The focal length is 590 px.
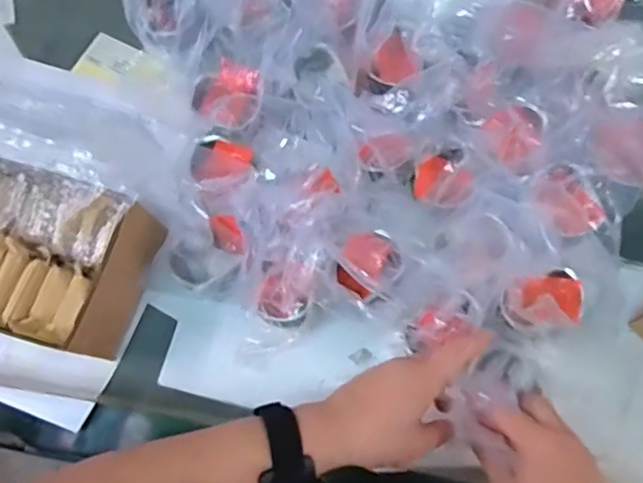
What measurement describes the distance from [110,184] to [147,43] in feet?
0.643

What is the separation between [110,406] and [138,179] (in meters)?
0.218

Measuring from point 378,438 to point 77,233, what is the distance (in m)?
0.317

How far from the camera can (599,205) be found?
0.516 m

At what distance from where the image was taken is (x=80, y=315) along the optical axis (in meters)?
0.500

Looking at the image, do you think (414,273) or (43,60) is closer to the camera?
(414,273)

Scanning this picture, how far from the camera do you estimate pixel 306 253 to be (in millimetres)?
500

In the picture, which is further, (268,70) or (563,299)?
(268,70)

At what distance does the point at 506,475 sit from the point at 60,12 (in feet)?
2.234

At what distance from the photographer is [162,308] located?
1.918 ft

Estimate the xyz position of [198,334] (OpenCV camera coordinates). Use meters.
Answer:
(-0.120, 0.092, 0.585)

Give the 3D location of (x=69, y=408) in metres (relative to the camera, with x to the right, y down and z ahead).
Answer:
(-0.228, 0.153, 0.548)

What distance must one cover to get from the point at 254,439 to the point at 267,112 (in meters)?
0.330

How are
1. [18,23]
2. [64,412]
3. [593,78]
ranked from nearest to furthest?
[593,78], [64,412], [18,23]

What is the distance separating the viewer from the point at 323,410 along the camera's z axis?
1.324 ft

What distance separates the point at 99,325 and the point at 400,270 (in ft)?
0.881

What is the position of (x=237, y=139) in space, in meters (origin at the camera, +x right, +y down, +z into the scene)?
(-0.081, -0.100, 0.588)

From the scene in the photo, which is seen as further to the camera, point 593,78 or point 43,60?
point 43,60

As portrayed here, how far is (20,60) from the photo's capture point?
2.280 feet

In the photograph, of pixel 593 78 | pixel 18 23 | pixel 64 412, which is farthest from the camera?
pixel 18 23

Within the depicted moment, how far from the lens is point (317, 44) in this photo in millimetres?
584

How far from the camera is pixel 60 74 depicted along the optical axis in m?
0.687

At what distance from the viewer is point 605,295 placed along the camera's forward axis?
0.523m
